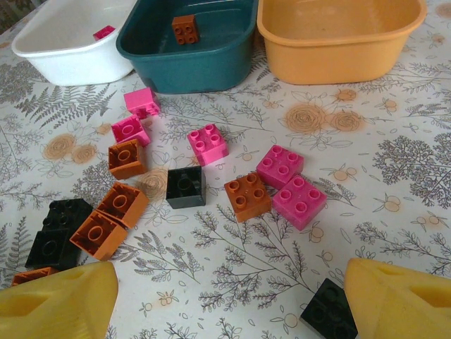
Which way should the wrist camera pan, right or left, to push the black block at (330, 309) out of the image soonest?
Left.
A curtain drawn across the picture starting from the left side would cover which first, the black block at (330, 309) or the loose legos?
The loose legos.
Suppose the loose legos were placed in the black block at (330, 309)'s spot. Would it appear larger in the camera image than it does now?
Yes.
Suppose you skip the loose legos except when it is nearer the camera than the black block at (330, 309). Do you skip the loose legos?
Yes.
